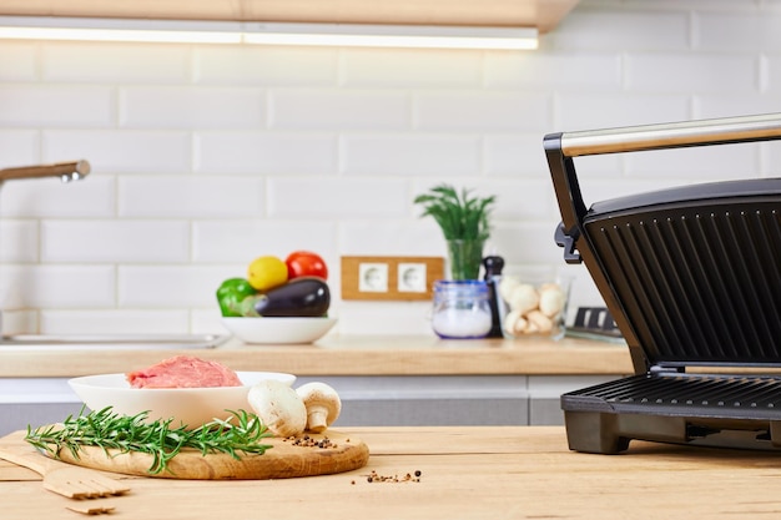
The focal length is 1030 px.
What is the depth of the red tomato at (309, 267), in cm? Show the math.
Edge pixels: (286, 265), (326, 265)
Real size ≈ 9.7 cm
Apparent size = 326 − 286 = 40 px
Distance = focal length × real size ÷ apparent size = 1030 × 9.7 ÷ 40 = 249.8 cm
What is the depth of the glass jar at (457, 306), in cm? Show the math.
Edge pixels: (431, 309), (491, 309)
Real size ≈ 13.8 cm
Apparent size = 491 − 431 = 60 px
Distance = focal length × real size ÷ apparent size = 1030 × 13.8 ÷ 60 = 236.9 cm
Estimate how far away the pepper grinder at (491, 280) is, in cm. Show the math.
Edge pixels: (493, 255), (493, 338)
Real size ≈ 20.3 cm
Apparent size = 338 − 255 = 83 px
Distance = focal length × real size ÷ apparent size = 1030 × 20.3 ÷ 83 = 251.9 cm
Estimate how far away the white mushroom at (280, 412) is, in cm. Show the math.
Edge pixels: (250, 408), (306, 408)
Real size ≈ 5.2 cm
Apparent size = 306 − 250 = 56 px
Distance = focal length × real size ÷ apparent size = 1030 × 5.2 ÷ 56 = 95.6 cm
